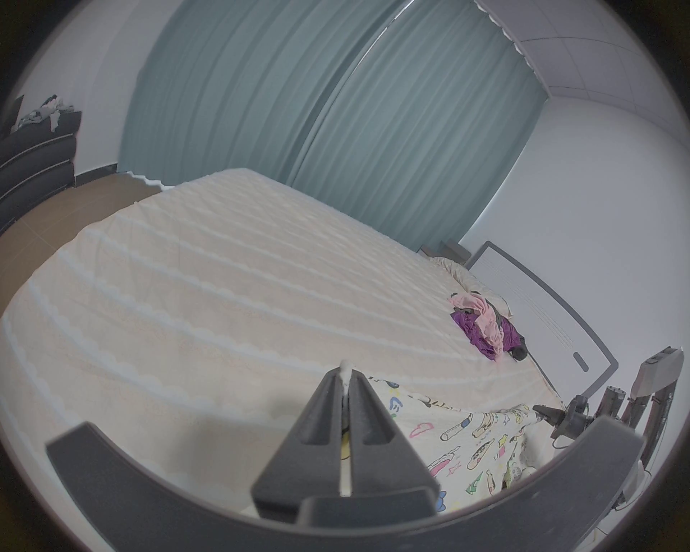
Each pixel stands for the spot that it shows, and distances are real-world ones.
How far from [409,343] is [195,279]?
16.73 inches

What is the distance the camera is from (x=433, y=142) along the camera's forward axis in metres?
1.205

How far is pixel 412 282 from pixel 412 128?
4.037 feet

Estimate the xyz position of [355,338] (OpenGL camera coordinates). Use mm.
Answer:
(21, -110, -320)

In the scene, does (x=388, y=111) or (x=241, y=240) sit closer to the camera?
(x=241, y=240)

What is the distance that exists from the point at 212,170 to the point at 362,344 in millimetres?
1597

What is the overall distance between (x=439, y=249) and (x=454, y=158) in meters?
0.956

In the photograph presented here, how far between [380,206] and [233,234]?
4.385 feet

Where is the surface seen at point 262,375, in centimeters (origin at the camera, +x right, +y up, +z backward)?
(-9.3, -11.4, -18.9)

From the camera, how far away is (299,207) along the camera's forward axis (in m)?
0.767

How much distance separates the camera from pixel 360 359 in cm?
28.5

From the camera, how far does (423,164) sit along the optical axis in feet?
4.316

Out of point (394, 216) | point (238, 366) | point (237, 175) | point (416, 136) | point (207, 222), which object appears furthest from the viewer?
point (394, 216)

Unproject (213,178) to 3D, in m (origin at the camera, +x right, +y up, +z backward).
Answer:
(-0.506, 0.382, -0.584)

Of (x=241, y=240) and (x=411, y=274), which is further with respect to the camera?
(x=411, y=274)

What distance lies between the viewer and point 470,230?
1749mm

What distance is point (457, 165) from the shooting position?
1.338 meters

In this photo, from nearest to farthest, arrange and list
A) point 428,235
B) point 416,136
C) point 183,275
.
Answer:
point 183,275 < point 416,136 < point 428,235

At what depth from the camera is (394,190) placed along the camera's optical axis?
1.424 meters

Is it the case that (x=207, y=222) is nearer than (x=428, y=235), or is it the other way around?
(x=207, y=222)

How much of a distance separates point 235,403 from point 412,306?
1.693 feet

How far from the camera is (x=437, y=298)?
0.755 metres

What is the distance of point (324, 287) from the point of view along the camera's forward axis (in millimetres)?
396
